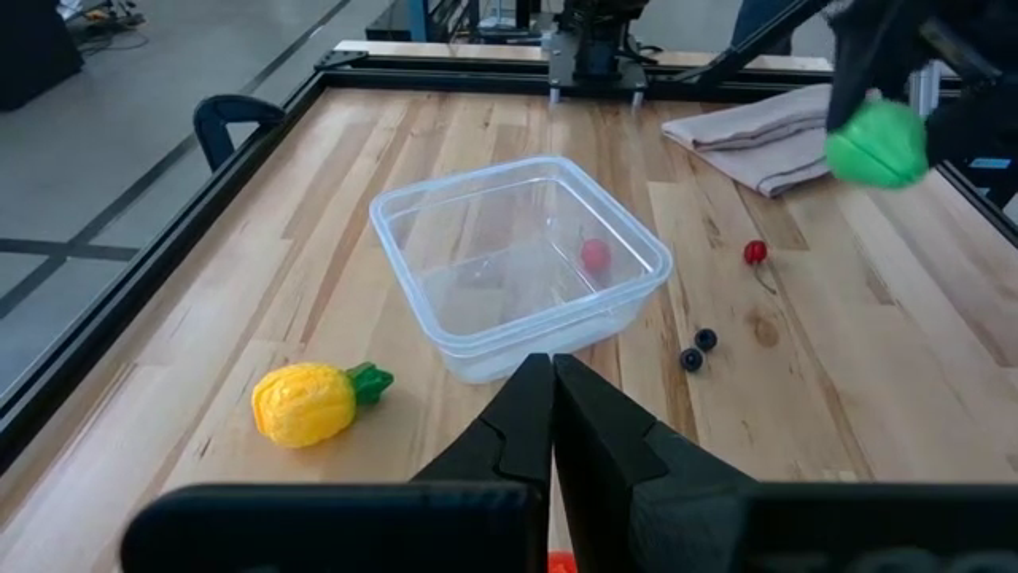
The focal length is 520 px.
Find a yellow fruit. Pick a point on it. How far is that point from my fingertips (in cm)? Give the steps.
Where the fingertips would meet: at (560, 381), depth: about 11.0 cm
Yellow fruit: at (309, 395), depth: about 29.0 cm
Forward = object depth - fingertip depth = 29.0 - 11.0 = 18.0 cm
Right of the fingertips: about -12.5 cm
Down from the fingertips: about 4.0 cm
Total distance = sqrt(forward^2 + right^2 + down^2) = sqrt(18.0^2 + (-12.5)^2 + 4.0^2) = 22.3 cm
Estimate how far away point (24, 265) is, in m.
1.862
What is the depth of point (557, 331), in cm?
32.4
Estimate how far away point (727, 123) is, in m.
0.577
